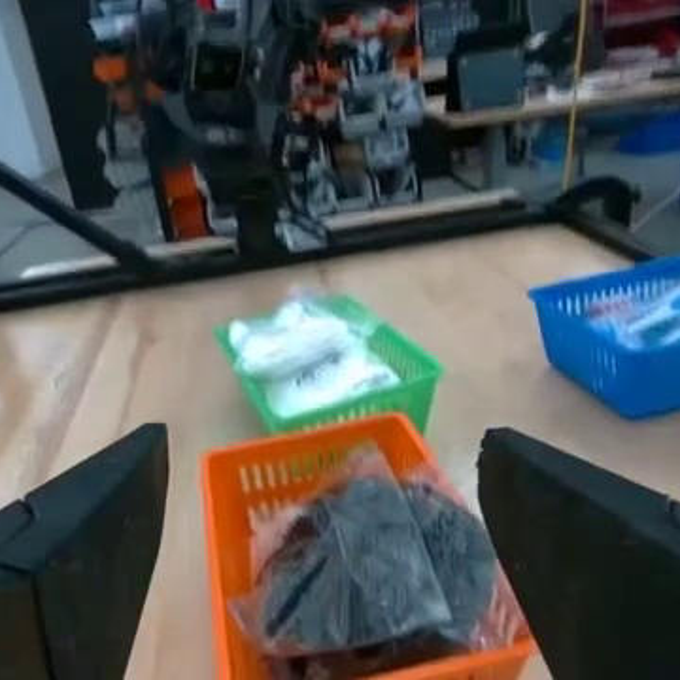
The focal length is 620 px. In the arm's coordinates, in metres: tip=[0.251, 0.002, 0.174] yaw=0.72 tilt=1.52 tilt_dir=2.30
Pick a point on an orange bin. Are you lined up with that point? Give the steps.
Orange bin: at (361, 548)
Going straight down, the gripper lands: below the image
Gap right in the image ≈ 0.010 m
Gap up in the image ≈ 0.112 m
Image right, in the arm's axes = (cos(yaw), sin(yaw)) = (cos(0.72), sin(0.72)) = (0.752, 0.659)
Image up, in the arm's axes = (-sin(yaw), cos(yaw)) = (-0.659, 0.752)
Move = gap right × image right + gap up × image up = 0.010 × (0.752, 0.659) + 0.112 × (-0.659, 0.752) = (-0.066, 0.091) m
Target = tip + move = (0.251, 0.002) + (-0.066, 0.091) = (0.185, 0.093) m
Distance to move = √((-0.066)² + 0.091²) = 0.112 m
Lined up (within 0.02 m)? 0.112 ≥ 0.02, so no
